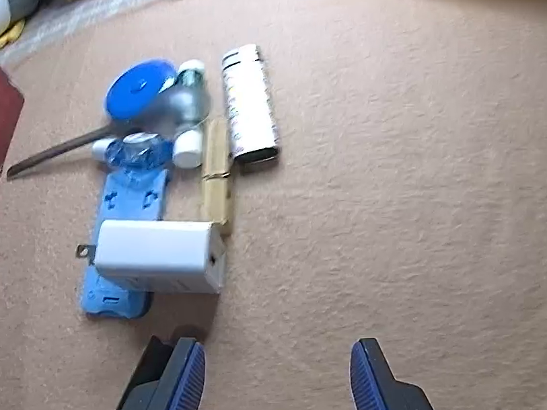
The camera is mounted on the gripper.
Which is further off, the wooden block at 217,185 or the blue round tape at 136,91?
the blue round tape
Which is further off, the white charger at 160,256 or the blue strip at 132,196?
the blue strip
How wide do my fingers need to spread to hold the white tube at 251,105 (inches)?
0.9in
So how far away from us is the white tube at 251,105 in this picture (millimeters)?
209mm
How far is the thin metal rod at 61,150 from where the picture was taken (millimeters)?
238mm
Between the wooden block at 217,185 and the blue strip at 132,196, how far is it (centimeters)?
4.9cm
